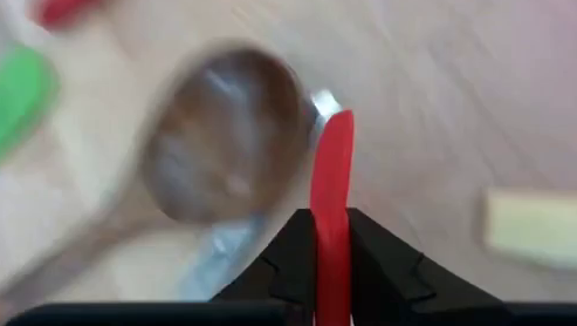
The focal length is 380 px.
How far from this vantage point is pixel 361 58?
139 mm

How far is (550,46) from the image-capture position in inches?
4.83

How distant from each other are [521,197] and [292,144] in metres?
0.08

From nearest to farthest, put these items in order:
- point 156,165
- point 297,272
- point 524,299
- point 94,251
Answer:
point 297,272 → point 524,299 → point 156,165 → point 94,251

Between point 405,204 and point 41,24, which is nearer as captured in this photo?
point 405,204

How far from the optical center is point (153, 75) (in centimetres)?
16.2

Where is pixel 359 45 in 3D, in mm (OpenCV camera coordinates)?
(26, -43, 139)

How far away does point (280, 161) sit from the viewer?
0.13 m

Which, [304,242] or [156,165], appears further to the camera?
[156,165]

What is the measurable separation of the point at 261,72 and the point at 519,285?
11.0 cm

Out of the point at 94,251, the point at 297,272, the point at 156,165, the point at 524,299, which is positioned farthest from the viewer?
the point at 94,251

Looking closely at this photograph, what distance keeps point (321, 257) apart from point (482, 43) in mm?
95

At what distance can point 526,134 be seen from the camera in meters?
0.12

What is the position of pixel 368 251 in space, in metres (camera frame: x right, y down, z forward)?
(0.016, 0.018, 0.077)

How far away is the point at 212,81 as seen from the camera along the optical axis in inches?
5.34

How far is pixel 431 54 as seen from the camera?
13.2 centimetres

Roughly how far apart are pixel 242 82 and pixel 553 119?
4.06 inches

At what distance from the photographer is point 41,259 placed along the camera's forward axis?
0.561ft

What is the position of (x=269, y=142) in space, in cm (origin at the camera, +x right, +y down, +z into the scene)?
(-0.7, -0.7, 13.2)

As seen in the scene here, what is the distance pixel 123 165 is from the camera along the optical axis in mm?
163

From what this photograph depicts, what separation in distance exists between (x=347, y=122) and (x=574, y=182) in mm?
77

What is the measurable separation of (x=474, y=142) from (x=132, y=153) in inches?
5.27

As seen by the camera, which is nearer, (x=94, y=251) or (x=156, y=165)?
(x=156, y=165)
